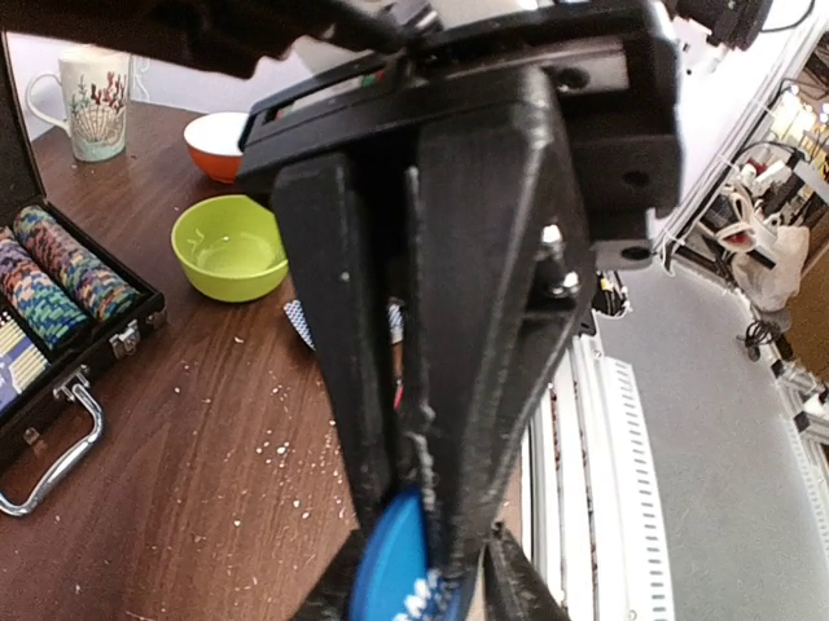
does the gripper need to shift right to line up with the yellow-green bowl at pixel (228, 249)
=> No
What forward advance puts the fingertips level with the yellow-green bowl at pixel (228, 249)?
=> 30 cm
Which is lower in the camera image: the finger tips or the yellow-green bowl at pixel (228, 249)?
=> The finger tips
